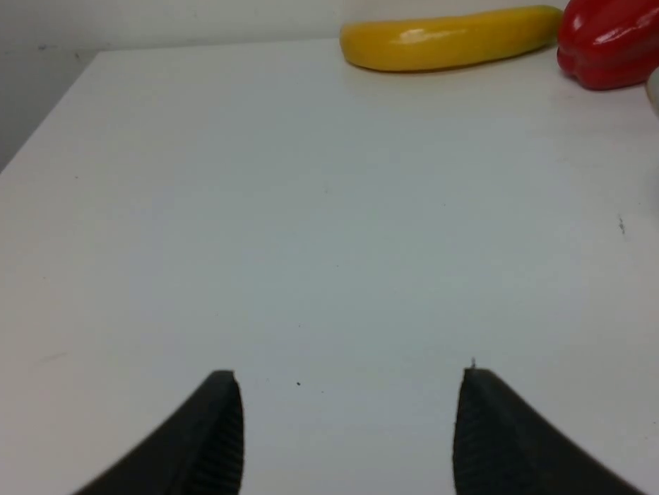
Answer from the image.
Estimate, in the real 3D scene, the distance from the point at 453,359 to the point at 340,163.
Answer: approximately 16.9 cm
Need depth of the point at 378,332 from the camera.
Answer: approximately 30.0 cm
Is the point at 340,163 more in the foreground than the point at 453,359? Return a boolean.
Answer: false
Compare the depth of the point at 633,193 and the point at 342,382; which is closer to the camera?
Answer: the point at 342,382
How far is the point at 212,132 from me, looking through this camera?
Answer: approximately 45.4 cm
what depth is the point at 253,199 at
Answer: approximately 38.8 cm
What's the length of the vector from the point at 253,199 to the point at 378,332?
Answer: approximately 13.2 cm
